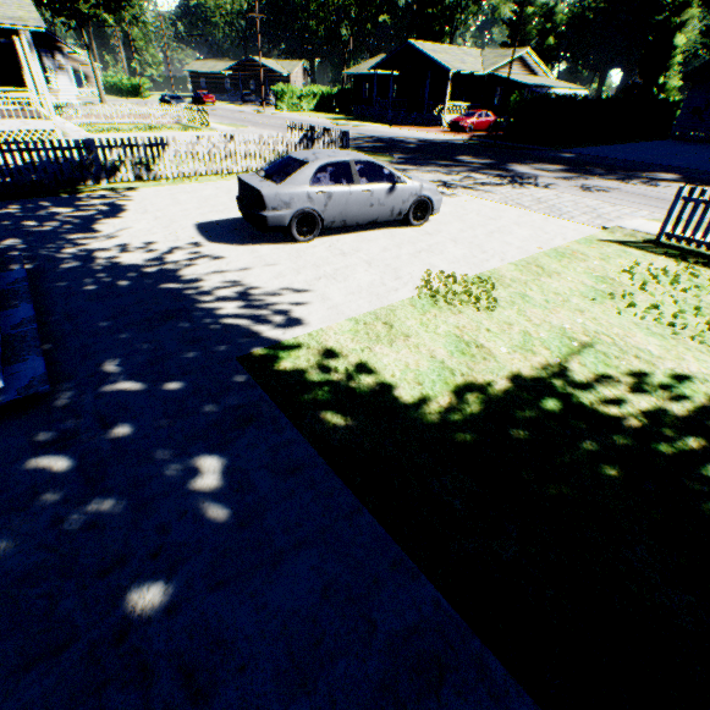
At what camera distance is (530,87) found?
33.5m

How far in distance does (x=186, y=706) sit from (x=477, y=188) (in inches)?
577

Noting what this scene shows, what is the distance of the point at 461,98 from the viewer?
158ft

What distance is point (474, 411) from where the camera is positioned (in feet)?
13.7

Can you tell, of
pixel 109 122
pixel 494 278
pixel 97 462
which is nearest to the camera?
pixel 97 462

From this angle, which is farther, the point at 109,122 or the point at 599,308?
the point at 109,122

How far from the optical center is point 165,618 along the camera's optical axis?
2.49m

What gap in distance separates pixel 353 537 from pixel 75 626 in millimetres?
1802

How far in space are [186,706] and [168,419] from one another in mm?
2322

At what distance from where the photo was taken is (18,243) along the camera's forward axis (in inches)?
299

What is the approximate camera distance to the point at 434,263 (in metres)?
7.61

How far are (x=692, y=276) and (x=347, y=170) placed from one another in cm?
711

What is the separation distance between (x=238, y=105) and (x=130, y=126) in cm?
3882

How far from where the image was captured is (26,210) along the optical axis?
9426 millimetres

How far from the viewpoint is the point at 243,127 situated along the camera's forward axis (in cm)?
2827

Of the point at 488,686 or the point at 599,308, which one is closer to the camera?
the point at 488,686

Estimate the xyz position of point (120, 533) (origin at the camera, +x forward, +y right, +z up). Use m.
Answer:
(2.92, -1.73, -1.30)

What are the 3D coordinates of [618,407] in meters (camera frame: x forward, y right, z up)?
(4.31, 2.88, -0.56)

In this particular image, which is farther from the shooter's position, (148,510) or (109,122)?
(109,122)

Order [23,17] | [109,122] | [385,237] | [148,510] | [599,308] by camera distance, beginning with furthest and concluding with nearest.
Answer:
[109,122]
[23,17]
[385,237]
[599,308]
[148,510]

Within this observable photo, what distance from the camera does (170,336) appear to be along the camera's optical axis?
510 cm

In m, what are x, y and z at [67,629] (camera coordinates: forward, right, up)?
(2.42, -1.74, -1.65)

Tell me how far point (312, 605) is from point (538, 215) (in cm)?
1142
